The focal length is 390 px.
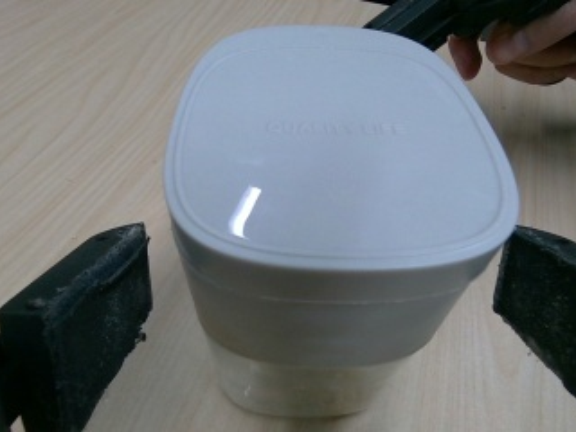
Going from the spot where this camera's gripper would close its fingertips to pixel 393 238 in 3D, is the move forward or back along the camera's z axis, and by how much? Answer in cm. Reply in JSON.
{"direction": "back", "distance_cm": 3.4}

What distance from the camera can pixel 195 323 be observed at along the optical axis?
177 millimetres

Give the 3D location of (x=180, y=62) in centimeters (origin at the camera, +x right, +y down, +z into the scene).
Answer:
(-8.7, -12.5, 31.8)

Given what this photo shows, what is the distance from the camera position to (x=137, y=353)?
167 mm

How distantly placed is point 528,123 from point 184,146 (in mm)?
281

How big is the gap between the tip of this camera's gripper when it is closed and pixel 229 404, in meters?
0.087

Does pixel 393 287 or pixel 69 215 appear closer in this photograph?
pixel 393 287

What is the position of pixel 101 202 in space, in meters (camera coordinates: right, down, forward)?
(-0.106, -0.008, 0.221)

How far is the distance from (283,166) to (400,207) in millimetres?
27

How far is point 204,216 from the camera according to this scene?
0.079m

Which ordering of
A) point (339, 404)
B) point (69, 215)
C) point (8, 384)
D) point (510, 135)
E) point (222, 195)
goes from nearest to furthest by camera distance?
point (8, 384) → point (222, 195) → point (339, 404) → point (69, 215) → point (510, 135)

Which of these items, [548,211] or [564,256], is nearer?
[564,256]

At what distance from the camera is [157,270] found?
194mm

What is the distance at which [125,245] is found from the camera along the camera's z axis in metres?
0.082

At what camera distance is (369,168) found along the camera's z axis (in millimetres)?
90

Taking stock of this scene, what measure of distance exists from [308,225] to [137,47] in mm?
319

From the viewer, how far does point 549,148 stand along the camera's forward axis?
10.49 inches

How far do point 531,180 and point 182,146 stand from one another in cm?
23.6

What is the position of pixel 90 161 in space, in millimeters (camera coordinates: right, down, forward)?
(-122, -34, 242)

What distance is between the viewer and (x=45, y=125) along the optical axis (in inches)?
10.36

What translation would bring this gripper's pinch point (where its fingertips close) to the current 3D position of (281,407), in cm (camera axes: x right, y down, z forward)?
(-1.2, 6.5, 3.3)

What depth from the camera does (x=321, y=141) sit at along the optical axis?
95 millimetres

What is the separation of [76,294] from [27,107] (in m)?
0.271

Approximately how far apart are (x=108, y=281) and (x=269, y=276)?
0.101ft

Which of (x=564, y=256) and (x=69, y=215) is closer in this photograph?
(x=564, y=256)

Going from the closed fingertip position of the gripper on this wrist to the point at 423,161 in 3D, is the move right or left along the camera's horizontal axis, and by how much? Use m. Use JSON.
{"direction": "right", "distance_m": 0.023}

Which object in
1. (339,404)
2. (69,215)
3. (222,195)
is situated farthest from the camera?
(69,215)
